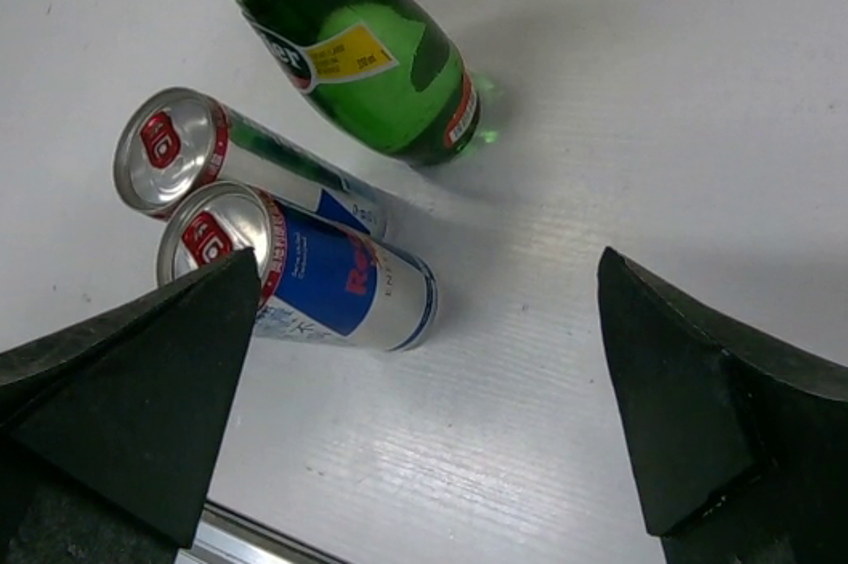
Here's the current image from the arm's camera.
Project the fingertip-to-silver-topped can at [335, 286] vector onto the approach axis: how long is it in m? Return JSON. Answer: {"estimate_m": 0.044}
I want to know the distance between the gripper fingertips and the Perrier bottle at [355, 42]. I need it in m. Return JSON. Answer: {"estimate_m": 0.122}
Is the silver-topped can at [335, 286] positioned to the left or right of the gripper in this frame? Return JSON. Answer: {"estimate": "left"}
